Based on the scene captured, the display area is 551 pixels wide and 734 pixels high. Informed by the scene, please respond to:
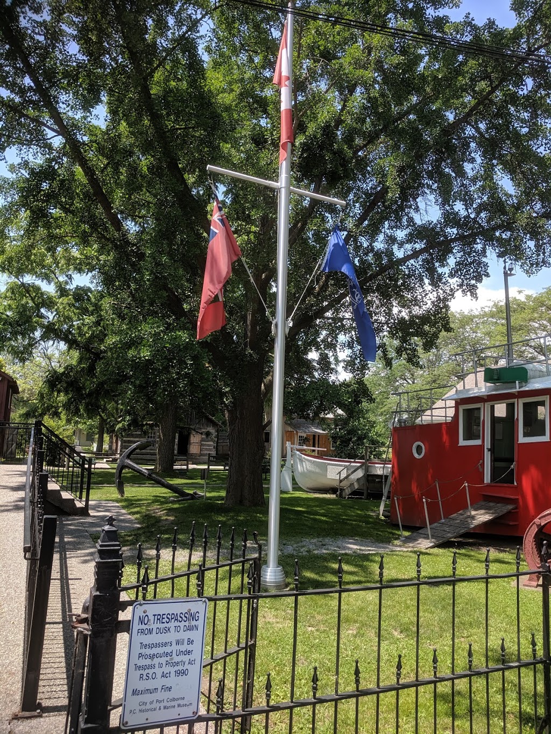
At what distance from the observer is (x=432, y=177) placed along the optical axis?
13773mm

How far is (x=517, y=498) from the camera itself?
11984mm

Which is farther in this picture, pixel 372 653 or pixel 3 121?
pixel 3 121

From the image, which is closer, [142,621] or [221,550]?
[142,621]

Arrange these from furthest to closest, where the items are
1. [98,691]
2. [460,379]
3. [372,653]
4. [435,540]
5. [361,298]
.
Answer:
[460,379]
[435,540]
[361,298]
[372,653]
[98,691]

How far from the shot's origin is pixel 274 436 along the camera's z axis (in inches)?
330

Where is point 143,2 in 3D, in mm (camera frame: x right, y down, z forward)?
(-2669, -7402, 11055)

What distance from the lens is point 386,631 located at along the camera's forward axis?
6191 millimetres

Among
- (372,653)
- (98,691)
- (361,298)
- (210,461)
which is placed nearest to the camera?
(98,691)

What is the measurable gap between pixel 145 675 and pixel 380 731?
2.48m

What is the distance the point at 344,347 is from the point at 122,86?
1050 cm

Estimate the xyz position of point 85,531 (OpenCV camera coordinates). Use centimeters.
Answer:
(-366, 317, 1050)

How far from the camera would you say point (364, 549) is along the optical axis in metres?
11.1

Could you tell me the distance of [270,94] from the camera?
14.2m

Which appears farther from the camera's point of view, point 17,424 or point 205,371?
point 17,424

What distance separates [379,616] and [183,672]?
1.30 meters

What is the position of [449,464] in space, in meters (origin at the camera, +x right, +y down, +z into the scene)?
(4.47, 2.50, 13.99)

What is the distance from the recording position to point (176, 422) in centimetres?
2702

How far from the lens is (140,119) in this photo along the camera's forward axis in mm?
12227

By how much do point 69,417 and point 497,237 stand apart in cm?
2795

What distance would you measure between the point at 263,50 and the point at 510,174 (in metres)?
7.25

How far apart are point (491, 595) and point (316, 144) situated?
9972 mm

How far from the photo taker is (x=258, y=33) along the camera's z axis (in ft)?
44.7
